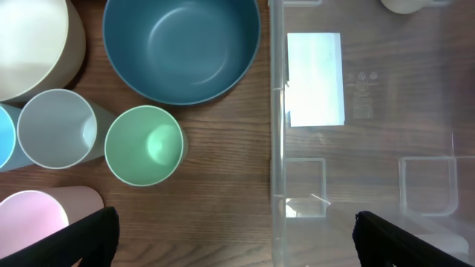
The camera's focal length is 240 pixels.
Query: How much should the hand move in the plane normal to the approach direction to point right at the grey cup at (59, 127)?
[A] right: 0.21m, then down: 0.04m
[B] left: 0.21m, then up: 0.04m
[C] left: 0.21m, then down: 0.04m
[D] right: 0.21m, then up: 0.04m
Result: C
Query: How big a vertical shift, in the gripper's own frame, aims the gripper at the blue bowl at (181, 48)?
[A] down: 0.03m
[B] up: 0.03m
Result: B
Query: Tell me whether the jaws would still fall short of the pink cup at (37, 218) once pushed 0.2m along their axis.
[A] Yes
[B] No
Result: B
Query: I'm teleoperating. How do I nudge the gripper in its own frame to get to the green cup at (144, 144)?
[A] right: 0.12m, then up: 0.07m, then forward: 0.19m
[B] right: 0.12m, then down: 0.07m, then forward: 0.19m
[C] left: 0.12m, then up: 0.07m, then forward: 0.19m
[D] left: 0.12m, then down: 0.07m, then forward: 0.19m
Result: D
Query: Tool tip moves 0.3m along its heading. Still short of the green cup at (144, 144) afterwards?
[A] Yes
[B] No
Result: B
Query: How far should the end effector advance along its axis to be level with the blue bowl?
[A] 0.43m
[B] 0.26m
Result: B
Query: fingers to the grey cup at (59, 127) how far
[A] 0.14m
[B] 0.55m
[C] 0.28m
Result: C
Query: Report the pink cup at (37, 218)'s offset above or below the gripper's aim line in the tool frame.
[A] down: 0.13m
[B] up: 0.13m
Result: A
